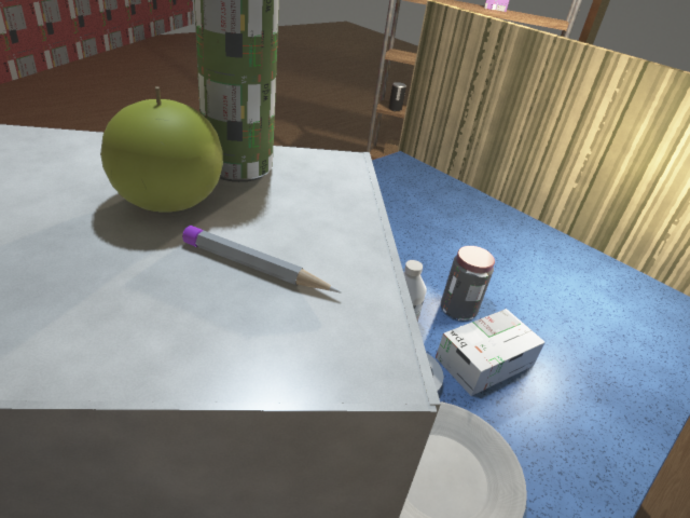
The z-distance from the camera to the jar at (467, 283) is 970 millimetres.
The surface at (496, 397) sits 878 millimetres from the camera.
The surface at (494, 290) lies at roughly 1125 millimetres from the camera.
